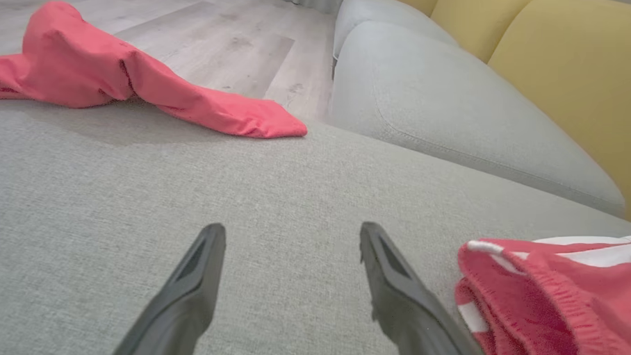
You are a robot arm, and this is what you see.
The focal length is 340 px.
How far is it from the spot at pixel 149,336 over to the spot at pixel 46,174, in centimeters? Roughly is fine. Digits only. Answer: 23
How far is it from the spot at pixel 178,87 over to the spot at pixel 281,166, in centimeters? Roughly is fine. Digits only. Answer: 11
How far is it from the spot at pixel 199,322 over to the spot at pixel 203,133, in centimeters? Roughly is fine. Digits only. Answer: 27
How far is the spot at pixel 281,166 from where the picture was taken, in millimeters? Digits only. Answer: 312
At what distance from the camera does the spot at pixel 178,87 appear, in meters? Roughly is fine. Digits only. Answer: 0.30
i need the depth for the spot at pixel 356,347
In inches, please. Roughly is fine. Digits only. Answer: 7
